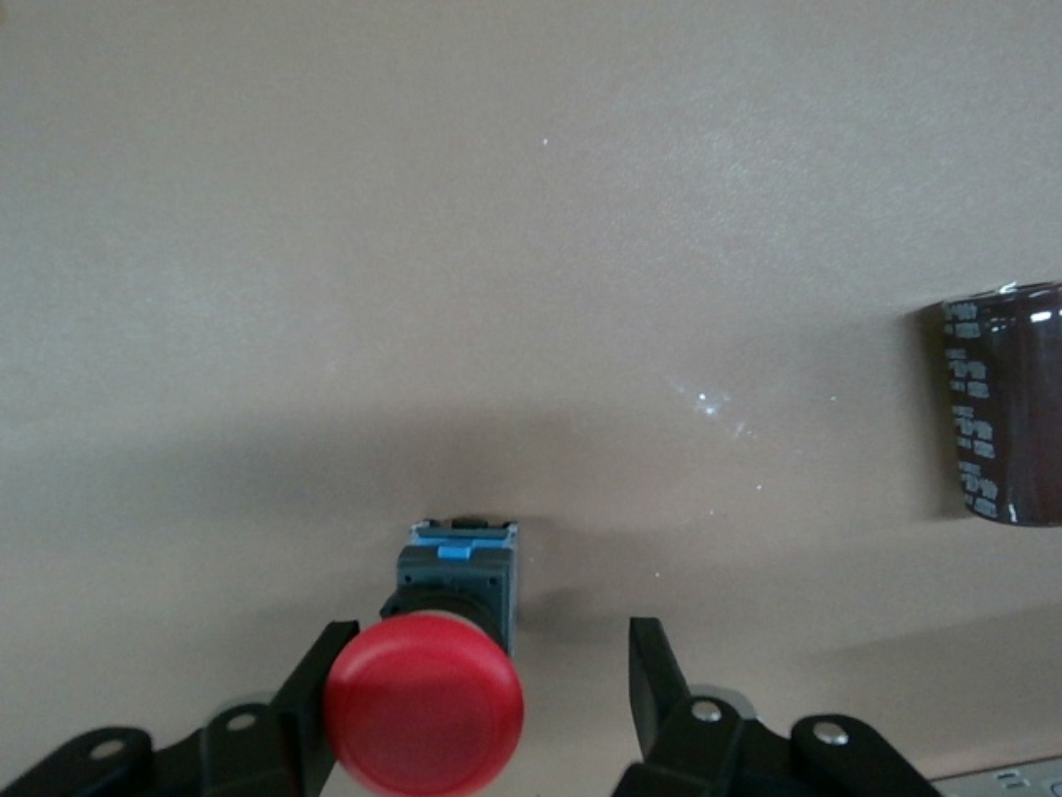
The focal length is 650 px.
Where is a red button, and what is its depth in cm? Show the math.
Location: (422, 689)
Opposite edges: (324, 705), (521, 705)
Apparent size = 521 - 324 = 197 px
Real size ≈ 3.8 cm
Depth = focal length · real size / apparent size = 650 · 3.8 / 197 = 12.5 cm
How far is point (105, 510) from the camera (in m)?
0.195
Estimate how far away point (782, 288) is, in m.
0.183
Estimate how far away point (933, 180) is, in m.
0.179
